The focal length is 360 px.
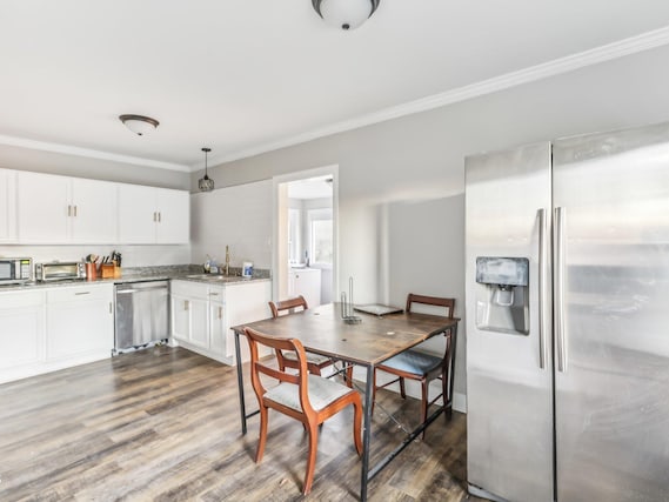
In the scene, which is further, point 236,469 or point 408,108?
point 408,108

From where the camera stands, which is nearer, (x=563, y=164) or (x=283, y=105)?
(x=563, y=164)

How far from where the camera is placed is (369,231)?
3.34m

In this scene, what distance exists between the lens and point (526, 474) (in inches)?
70.0

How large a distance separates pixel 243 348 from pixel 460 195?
2.80m

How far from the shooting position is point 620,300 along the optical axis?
1544mm

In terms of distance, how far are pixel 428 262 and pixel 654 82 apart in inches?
70.1

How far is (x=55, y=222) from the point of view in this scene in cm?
407

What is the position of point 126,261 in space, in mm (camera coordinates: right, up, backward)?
(-2835, -146, -4908)

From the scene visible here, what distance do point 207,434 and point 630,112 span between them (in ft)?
11.3

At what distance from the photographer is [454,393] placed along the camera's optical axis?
285cm

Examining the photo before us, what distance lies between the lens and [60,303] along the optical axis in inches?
150

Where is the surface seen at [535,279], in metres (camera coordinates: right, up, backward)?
(0.98, -0.14, -1.73)

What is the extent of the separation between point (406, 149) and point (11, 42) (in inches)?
107

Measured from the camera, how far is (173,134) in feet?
12.9

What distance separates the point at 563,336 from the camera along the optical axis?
5.43 feet

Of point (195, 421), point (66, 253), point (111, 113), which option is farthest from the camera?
point (66, 253)

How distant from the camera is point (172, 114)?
3303mm

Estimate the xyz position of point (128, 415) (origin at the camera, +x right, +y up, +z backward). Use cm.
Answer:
(-161, -129, -282)

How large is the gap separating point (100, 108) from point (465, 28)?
3.00 m

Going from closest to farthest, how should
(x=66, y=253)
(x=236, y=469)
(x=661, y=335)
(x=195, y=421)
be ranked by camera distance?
(x=661, y=335)
(x=236, y=469)
(x=195, y=421)
(x=66, y=253)

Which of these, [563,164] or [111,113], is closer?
[563,164]

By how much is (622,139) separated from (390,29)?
1.28m
